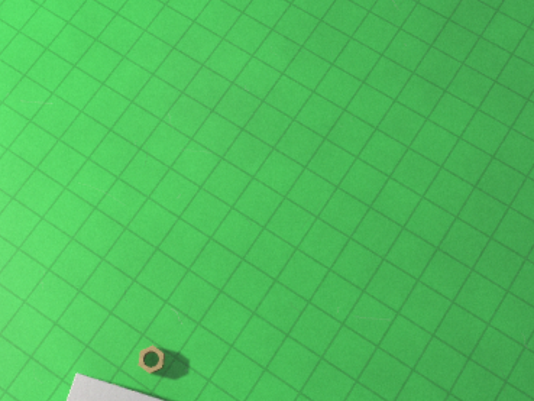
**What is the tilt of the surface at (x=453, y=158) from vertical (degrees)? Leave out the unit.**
90

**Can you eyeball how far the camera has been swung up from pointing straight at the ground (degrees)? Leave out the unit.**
18

